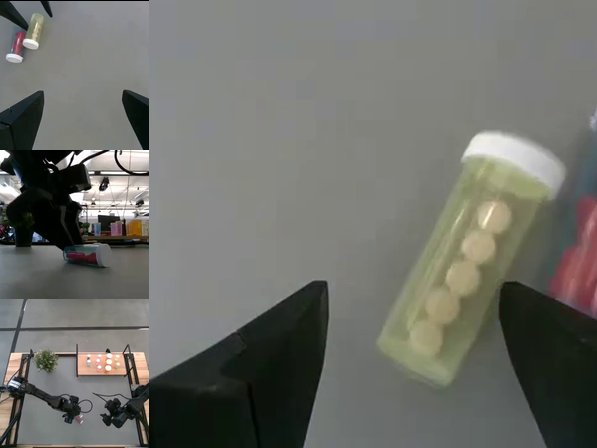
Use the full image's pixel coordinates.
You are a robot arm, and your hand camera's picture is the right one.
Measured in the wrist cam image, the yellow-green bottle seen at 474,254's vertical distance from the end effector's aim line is 1cm up.
